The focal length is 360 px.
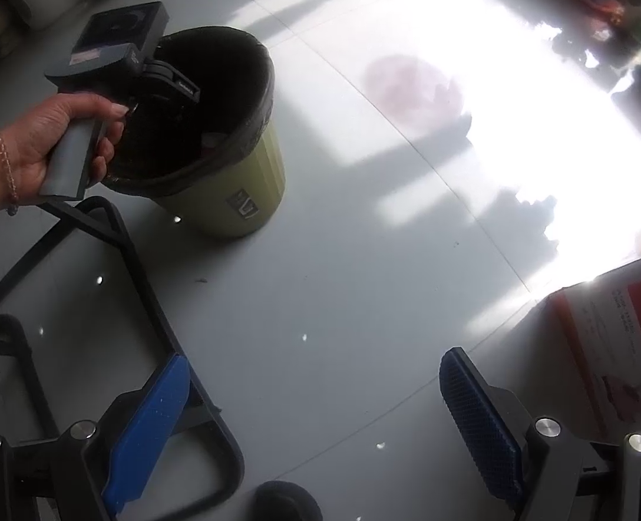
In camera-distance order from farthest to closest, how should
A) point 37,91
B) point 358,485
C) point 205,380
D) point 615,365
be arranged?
point 37,91 → point 205,380 → point 358,485 → point 615,365

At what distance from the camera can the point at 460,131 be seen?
0.673 meters

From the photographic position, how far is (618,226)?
23.20 inches

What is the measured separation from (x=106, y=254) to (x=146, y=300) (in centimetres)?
17.1

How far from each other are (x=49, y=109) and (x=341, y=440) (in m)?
0.586

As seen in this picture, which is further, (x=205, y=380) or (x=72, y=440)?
(x=205, y=380)

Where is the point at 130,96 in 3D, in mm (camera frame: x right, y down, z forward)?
(-164, -142, 261)

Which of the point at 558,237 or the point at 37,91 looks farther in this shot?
the point at 37,91

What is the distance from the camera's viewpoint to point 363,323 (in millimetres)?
594

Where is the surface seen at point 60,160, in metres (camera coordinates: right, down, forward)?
(-0.197, -0.076, 0.217)

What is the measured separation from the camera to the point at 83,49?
241mm

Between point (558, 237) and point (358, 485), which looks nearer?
point (358, 485)

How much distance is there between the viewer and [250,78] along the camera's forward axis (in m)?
0.459

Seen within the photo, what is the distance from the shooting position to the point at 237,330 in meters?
0.609

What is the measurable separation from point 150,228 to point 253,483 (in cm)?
52.3

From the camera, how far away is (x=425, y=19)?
77.1 cm

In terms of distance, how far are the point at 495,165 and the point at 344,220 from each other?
1.072 feet

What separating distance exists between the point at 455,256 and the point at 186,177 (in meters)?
0.459

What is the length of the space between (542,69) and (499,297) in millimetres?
618

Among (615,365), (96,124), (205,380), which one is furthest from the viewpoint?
(205,380)

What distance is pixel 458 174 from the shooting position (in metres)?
0.648

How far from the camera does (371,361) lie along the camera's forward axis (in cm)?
57.6

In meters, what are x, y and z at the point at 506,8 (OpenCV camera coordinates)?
(0.555, -0.742, 0.775)
